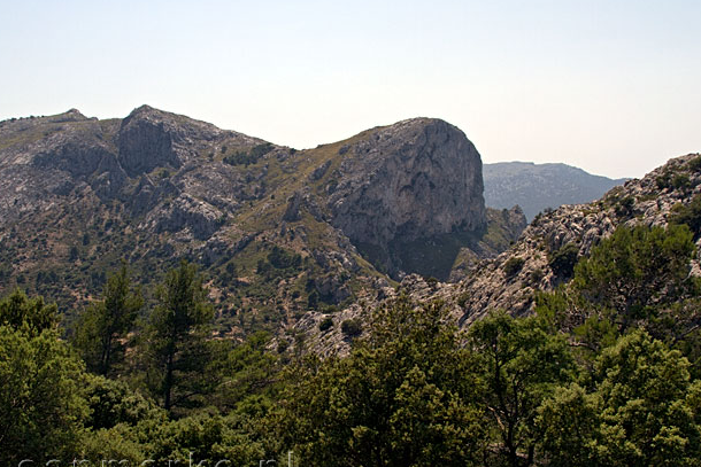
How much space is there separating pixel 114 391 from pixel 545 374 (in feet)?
96.2

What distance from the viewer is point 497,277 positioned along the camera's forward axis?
251ft

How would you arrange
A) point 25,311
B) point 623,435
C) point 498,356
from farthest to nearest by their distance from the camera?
point 25,311 > point 498,356 > point 623,435

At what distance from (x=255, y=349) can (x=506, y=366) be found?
49619 mm

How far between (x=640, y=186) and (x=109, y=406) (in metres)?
68.5

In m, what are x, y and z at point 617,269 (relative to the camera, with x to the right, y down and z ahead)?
(17.19, 2.29, 34.60)

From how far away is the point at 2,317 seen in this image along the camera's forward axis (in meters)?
42.5

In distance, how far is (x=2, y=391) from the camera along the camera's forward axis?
26.0 metres

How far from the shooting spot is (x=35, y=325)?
43.5m

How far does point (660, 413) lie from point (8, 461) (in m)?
29.1

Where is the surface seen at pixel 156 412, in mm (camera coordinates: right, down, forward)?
(-14372, 13284, 38611)

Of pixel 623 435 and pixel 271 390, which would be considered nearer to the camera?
pixel 623 435

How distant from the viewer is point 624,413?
20.6 m

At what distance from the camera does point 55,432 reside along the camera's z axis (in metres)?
26.2

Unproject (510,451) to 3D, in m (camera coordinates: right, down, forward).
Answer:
(6.93, 9.47, 23.24)

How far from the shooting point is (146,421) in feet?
106

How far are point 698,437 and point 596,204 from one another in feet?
202

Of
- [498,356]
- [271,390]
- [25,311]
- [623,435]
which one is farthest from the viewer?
[271,390]

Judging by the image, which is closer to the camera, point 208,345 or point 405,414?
point 405,414

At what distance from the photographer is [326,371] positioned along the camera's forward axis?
22.7 m

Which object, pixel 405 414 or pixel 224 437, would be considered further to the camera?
pixel 224 437

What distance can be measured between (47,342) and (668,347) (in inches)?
1366

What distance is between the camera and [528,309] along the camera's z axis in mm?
58454
